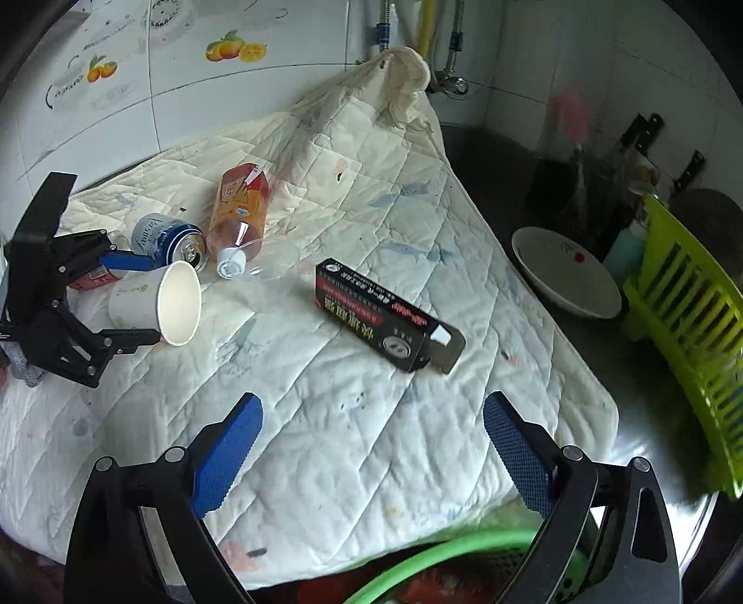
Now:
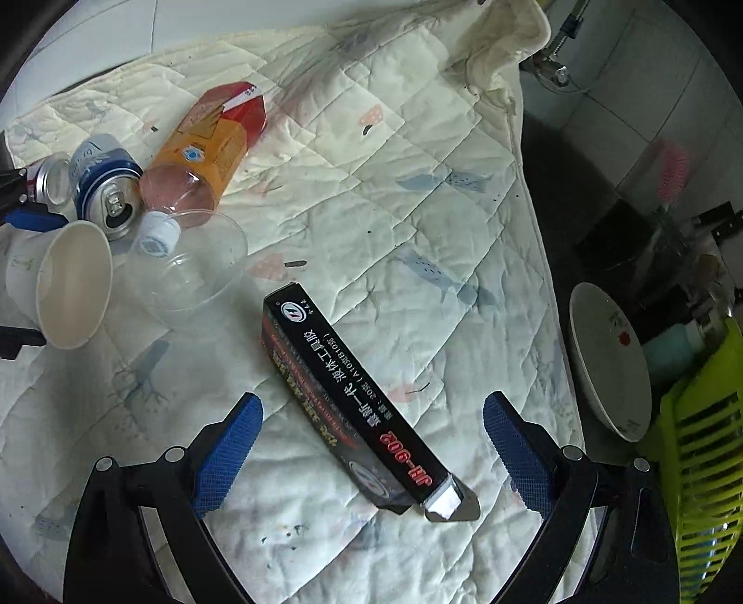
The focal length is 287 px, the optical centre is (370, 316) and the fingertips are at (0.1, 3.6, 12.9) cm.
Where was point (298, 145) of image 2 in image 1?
[297, 199]
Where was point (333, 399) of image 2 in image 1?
[363, 296]
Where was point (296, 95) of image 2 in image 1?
[286, 165]
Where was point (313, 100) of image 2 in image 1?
[299, 166]
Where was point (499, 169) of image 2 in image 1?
[434, 174]
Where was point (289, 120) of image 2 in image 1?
[286, 183]
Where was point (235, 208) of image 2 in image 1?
[271, 245]
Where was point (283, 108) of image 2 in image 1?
[279, 176]
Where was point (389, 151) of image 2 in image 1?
[357, 186]
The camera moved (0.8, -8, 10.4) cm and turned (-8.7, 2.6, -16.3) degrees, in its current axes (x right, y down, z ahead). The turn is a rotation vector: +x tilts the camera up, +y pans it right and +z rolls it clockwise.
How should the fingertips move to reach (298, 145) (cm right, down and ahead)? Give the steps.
In image 1: (297, 199)
Lens distortion: too large to triangulate
Depth ≈ 23.2 cm
Right of the camera ≈ -6.9 cm
Down from the camera ≈ -16.3 cm
Offset = (right, down, depth) − fingertips = (-6.9, -16.3, 23.2) − (0.1, 3.6, 12.9) = (-7.0, -19.9, 10.3) cm
Between the fingers? no
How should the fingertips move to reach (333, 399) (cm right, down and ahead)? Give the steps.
In image 1: (363, 296)
Lens distortion: small
Corrected for the turn = (363, 296) rotated by (8.7, -2.6, 16.3) degrees = (362, 249)
Shift in y = 249 − 399 = -150 px
Pixels from centre = 249 − 316 = -67 px
Depth = (focal length × move down − pixels from centre × move ahead) / shift = (287 × (-8) − (-67) × 10.4) / (-150) = (-2296 − (-696.8)) / (-150) = -1599.2 / (-150) = 10.7 cm
Right of the camera = (x − centre x) × depth / focal length = (333 − 370) × 10.7 / 287 = -1.4 cm
Down from the camera = (y − centre y) × depth / focal length = (399 − 316) × 10.7 / 287 = 3.1 cm
Offset = (right, down, depth) − fingertips = (-1.4, 3.1, 10.7) − (0.1, 3.6, 12.9) = (-1.5, -0.5, -2.2) cm
Between the fingers? yes
